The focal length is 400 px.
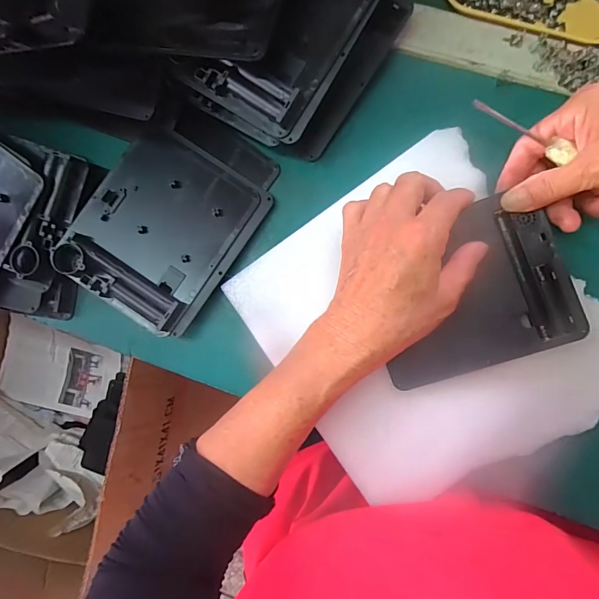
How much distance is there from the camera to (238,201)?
1.020ft

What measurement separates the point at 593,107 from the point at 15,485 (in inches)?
39.41

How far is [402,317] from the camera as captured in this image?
0.232 metres

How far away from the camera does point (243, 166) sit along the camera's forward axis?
31.9 centimetres

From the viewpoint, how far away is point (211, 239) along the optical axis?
30.9 centimetres

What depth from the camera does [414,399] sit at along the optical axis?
293mm

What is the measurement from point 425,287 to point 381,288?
25mm

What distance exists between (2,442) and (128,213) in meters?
0.743

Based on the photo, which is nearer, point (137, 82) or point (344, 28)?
point (344, 28)

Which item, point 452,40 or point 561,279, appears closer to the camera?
point 561,279

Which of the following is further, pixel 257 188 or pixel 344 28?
pixel 257 188

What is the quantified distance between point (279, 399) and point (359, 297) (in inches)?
3.16

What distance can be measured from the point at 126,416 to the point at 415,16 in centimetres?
47.7

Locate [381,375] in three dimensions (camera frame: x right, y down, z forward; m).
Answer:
(0.060, 0.056, 0.291)

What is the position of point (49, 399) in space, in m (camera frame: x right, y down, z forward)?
(-0.538, 0.214, 0.850)

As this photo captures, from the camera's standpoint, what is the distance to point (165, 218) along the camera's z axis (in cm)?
30.9

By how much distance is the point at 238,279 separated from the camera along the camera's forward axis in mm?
308

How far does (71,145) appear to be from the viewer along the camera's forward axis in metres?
0.324

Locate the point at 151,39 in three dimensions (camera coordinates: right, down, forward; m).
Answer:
(-0.096, -0.169, 0.257)

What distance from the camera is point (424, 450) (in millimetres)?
296

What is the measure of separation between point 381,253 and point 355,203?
2.32 inches
